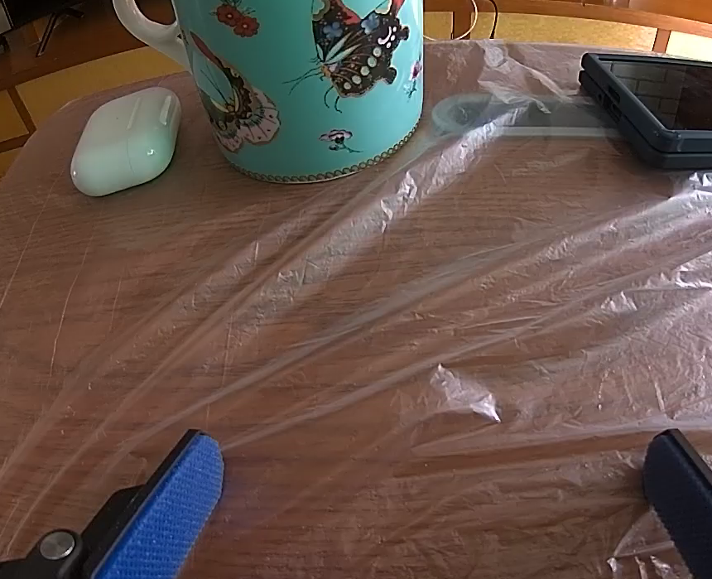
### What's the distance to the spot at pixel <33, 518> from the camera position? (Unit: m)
Approx. 0.107 m

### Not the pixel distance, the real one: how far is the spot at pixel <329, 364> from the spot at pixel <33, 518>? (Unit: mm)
Approx. 95 mm

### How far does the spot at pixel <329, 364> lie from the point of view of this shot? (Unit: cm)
Approx. 12.6 cm

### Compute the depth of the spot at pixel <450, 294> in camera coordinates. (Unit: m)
Approx. 0.133 m

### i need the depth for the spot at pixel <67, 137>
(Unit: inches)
Approx. 8.4 in

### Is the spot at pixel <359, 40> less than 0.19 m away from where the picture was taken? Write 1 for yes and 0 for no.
1

